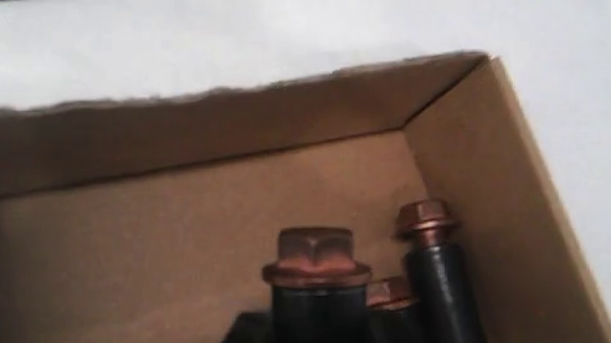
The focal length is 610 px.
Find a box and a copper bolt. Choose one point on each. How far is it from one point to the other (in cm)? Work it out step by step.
Box: pixel (96, 235), depth: about 16.8 cm
Copper bolt: pixel (425, 221), depth: about 18.7 cm
Gap in the image plane: about 9.4 cm
Depth gap = 18.7 - 16.8 = 1.9 cm
Total distance = sqrt(gap in the image plane^2 + depth gap^2) = sqrt(9.4^2 + 1.9^2) = 9.6 cm
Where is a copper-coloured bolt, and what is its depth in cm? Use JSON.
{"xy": [314, 254], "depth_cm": 10.4}
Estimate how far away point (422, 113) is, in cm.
19.7
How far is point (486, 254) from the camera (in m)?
0.186
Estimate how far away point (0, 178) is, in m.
0.150
